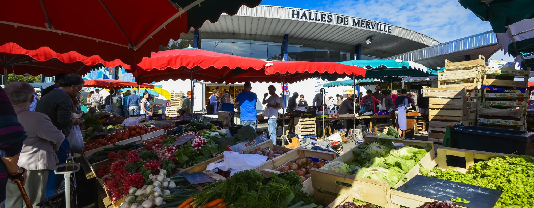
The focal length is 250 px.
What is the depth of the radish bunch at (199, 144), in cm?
372.9
